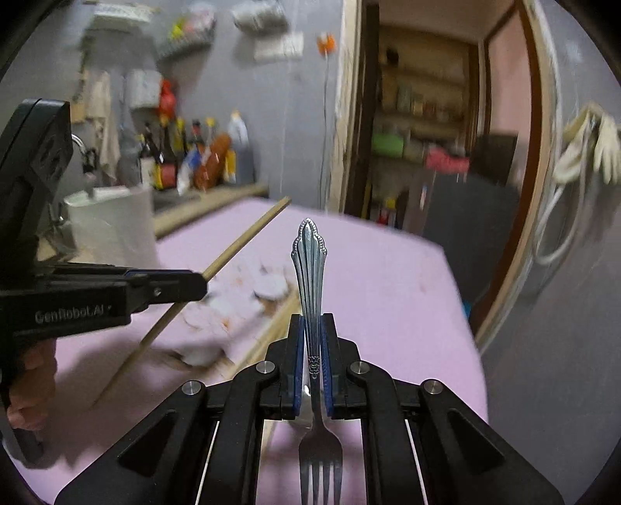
Taking the point at 247,364 as the reference, how far behind it is the point at 405,167 in depth?
1.551 meters

distance from camera to the point at 369,169?
1.812 meters

Roughly how far is the point at 369,169 from the point at 405,167 in the actual scene?
0.298 meters

Tell me the distance from the viewpoint to the point at 142,90.
0.553 meters

How far off is the point at 343,119 from whoever took this picture?
0.630 meters

What's the distance to the point at 160,161 from the camera position?
0.643 meters

Estimate how far from the lens the point at 355,66 is.
0.555 meters

